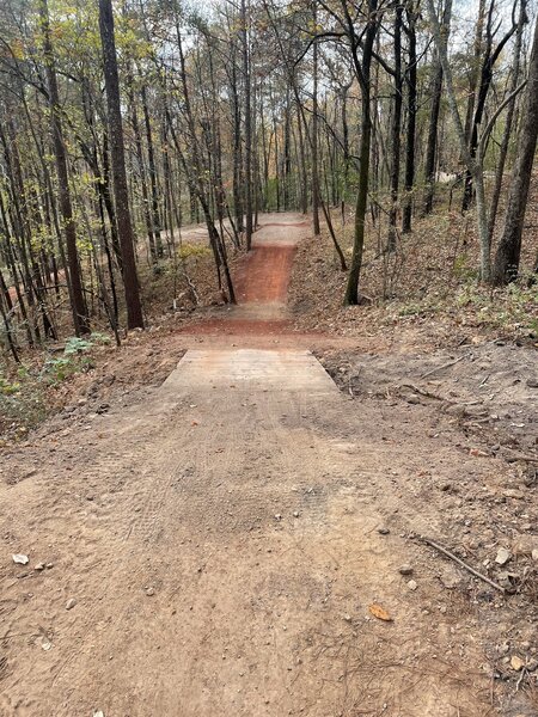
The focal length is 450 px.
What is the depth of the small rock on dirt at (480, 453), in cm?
411.3
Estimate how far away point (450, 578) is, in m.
2.775
